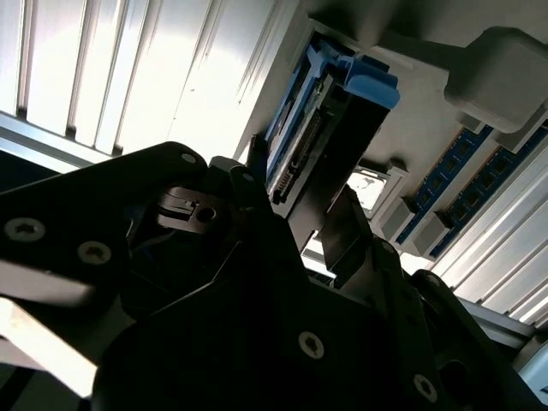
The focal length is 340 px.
Distance of the spot at pixel (337, 76) from the lens?
approx. 111mm

depth of the disk @ (330, 128)
approx. 115mm

What distance is the spot at pixel (519, 294) from the camera at?
approx. 359mm

When you look at this photo, can you tell me which of the two, the spot at pixel (87, 334) or the spot at pixel (534, 176), is positioned farther away from the camera that took it?
the spot at pixel (534, 176)

